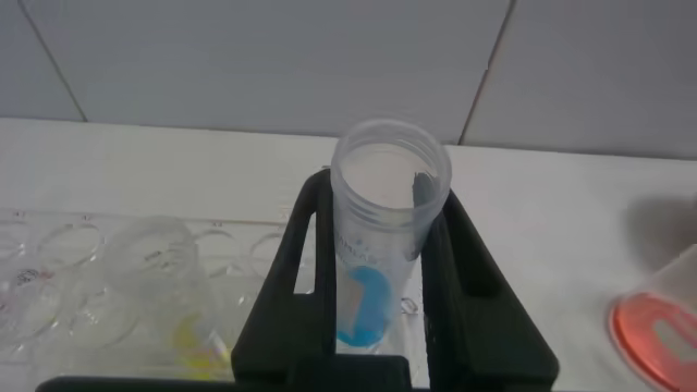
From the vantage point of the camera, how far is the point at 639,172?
1.213 feet

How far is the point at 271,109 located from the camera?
356mm

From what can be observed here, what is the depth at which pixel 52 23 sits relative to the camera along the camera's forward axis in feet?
0.98

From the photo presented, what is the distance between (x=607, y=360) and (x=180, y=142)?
39.9 centimetres

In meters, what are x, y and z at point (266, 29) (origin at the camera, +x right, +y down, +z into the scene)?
(-0.068, -0.145, 0.300)

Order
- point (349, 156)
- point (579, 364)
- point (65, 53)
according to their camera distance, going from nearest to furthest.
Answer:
point (349, 156)
point (579, 364)
point (65, 53)

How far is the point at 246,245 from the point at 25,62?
0.908ft

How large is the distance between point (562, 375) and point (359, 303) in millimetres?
174

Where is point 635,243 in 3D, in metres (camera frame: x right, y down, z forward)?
(0.249, 0.037, 0.301)

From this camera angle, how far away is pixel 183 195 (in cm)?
31.0

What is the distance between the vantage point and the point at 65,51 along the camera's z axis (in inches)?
12.43

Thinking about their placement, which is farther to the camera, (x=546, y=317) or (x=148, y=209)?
(x=148, y=209)

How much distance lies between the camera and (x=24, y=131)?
1.162 feet

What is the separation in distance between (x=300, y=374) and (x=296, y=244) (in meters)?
0.04

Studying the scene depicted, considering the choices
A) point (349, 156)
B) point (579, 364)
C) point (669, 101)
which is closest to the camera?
point (349, 156)

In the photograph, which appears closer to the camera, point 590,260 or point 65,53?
point 590,260

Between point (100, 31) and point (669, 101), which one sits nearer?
point (100, 31)

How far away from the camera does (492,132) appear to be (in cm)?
37.4

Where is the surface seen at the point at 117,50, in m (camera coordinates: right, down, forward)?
(-0.206, -0.134, 0.314)

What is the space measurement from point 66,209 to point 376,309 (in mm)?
295

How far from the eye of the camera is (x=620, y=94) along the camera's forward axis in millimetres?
338

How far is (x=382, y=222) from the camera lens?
0.325 ft

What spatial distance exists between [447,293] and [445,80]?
29.1cm
